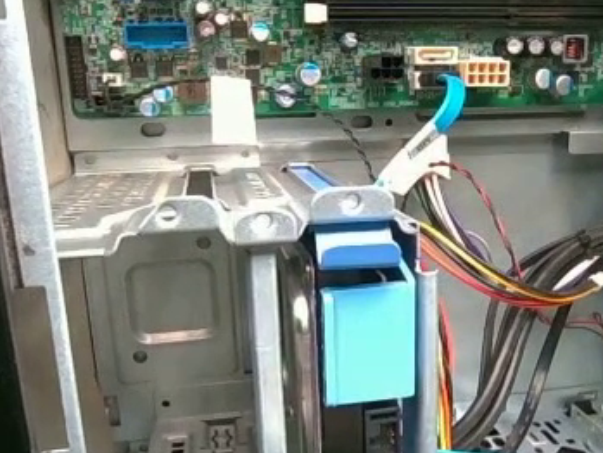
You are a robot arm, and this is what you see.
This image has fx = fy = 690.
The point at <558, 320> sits 0.320 metres from the camera.
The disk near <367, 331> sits 0.148 metres from the camera.
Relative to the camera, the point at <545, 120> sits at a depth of 0.306 metres.
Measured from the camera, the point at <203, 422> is 0.309 metres away.
